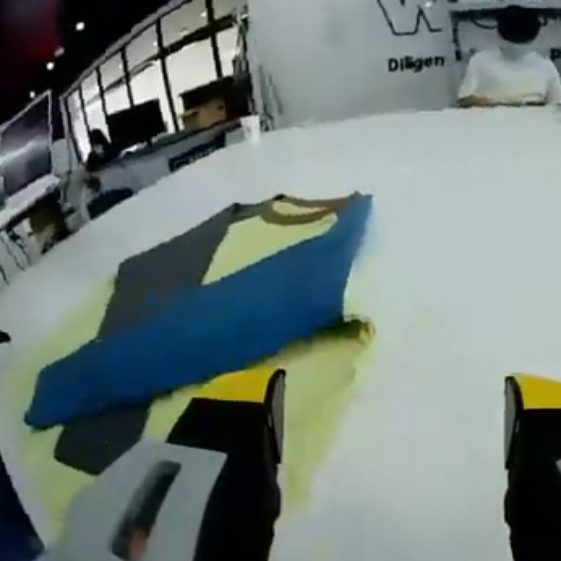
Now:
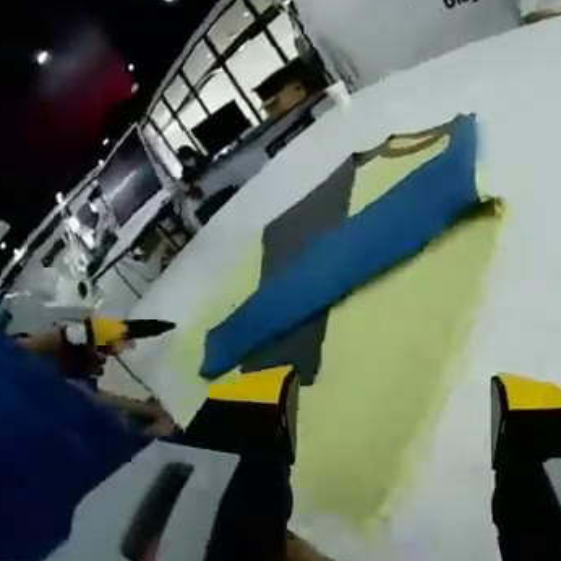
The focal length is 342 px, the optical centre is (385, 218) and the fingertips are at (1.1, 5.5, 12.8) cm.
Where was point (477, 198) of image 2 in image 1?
[341, 316]
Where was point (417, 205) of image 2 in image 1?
[276, 298]
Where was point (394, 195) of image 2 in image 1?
[256, 274]
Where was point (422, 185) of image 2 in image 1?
[288, 273]
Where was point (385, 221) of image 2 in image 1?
[237, 306]
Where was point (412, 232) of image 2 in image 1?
[263, 334]
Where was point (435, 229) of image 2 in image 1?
[289, 338]
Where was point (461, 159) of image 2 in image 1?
[339, 251]
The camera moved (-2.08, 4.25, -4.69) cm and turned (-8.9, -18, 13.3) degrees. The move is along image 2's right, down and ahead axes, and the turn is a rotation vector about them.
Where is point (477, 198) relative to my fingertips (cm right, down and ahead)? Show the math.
In image 1: (341, 316)
Lens distortion: small
Without the rotation = (341, 316) rotated by (8.9, 18, -13.3) degrees = (466, 257)
Parallax in y = 257 − 198 = 59 px
Pixels from centre = 257 − 218 = 39 px
Depth = (focal length × move down − pixels from centre × move ahead) / parallax = (342 × 4.25 − 39 × (-4.69)) / 59 = (1453.5 − (-182.91)) / 59 = 1636.41 / 59 = 27.7 cm
Right of the camera ≈ 7.6 cm
Down from the camera ≈ -1.6 cm
Offset = (right, down, depth) − fingertips = (7.6, -1.6, 27.7) − (1.1, 5.5, 12.8) = (6.5, -7.1, 14.9) cm
Between the fingers? no
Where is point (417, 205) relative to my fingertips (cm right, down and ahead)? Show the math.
In image 1: (276, 298)
Lens distortion: too large to triangulate
Estimated depth ≈ 31.3 cm
Right of the camera = (x − centre x) × depth / focal length = (417 − 385) × 31.3 / 342 = 2.9 cm
Down from the camera = (y − centre y) × depth / focal length = (205 − 218) × 31.3 / 342 = -1.2 cm
Offset = (right, down, depth) − fingertips = (2.9, -1.2, 31.3) − (1.1, 5.5, 12.8) = (1.8, -6.7, 18.5) cm
Between the fingers? no
